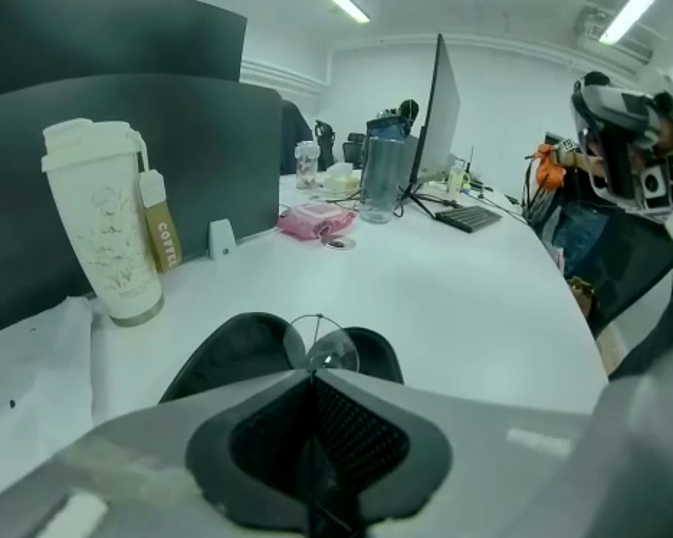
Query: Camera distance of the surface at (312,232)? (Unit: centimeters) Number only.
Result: 39.4
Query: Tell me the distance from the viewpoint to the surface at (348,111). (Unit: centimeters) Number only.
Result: 321.0
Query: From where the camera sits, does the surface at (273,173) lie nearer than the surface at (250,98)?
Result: No
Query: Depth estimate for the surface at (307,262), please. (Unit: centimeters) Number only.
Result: 33.1
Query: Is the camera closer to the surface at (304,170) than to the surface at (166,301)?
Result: No
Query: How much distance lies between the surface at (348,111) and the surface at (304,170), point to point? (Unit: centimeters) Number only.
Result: 339.1
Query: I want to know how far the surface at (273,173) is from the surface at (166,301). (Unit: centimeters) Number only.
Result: 25.9
